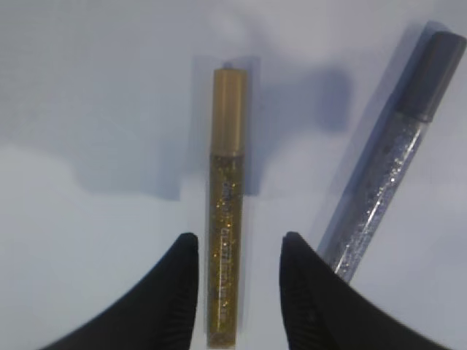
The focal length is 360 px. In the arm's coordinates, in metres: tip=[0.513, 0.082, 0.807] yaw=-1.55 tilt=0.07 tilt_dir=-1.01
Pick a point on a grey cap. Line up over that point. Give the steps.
Grey cap: at (432, 76)
Going straight down, the gripper lands at: (236, 218)
Offset right in the picture ≈ 0.074 m
Offset up in the picture ≈ 0.056 m
Picture right, in the arm's axes = (cos(yaw), sin(yaw)) = (cos(-1.55), sin(-1.55)) = (0.021, -1.000)
Picture up, in the arm's axes = (-sin(yaw), cos(yaw)) = (1.000, 0.021)
Move = offset right × picture right + offset up × picture up = 0.074 × (0.021, -1.000) + 0.056 × (1.000, 0.021) = (0.058, -0.073) m
Goal = tip + move = (0.513, 0.082) + (0.058, -0.073) = (0.571, 0.009) m
Distance to move = √(0.058² + (-0.073)²) = 0.093 m
Lined up before the move (within 0.02 m)? 0.093 ≥ 0.02, so no
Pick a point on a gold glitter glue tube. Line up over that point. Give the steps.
Gold glitter glue tube: at (226, 219)
Going straight down, the gripper lands at: (236, 218)
Offset right in the picture ≈ -0.003 m
Offset up in the picture ≈ 0.000 m
Picture right, in the arm's axes = (cos(yaw), sin(yaw)) = (cos(-1.55), sin(-1.55)) = (0.021, -1.000)
Picture up, in the arm's axes = (-sin(yaw), cos(yaw)) = (1.000, 0.021)
Move = offset right × picture right + offset up × picture up = -0.003 × (0.021, -1.000) + 0.000 × (1.000, 0.021) = (0.000, 0.003) m
Goal = tip + move = (0.513, 0.082) + (0.000, 0.003) = (0.513, 0.085) m
Distance to move = √(0.000² + 0.003²) = 0.003 m
Lined up before the move (within 0.02 m)? 0.003 < 0.02, so yes
